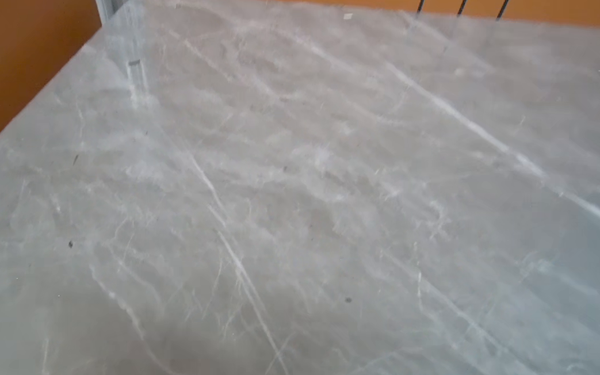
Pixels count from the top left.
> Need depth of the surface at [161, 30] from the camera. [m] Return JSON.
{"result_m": 0.396}
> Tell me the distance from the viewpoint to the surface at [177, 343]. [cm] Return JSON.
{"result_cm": 18.6}
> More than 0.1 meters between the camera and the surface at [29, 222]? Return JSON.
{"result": true}
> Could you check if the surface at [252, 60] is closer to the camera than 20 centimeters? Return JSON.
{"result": false}
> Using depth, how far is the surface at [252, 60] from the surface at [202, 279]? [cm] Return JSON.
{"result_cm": 22.4}
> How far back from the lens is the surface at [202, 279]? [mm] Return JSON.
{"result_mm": 212}
